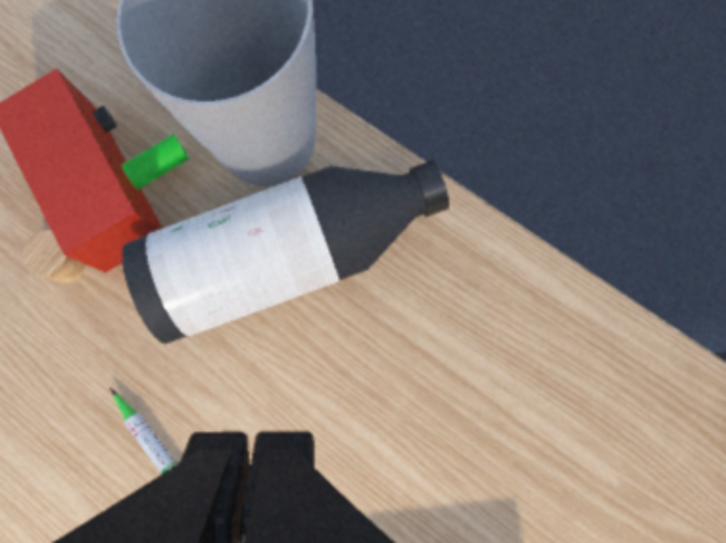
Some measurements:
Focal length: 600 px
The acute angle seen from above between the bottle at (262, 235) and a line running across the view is 20 degrees.
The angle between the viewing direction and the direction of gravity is 11 degrees.
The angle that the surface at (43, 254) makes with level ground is 0 degrees.
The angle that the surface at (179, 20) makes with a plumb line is 4 degrees.
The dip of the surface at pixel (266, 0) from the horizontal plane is 85 degrees.
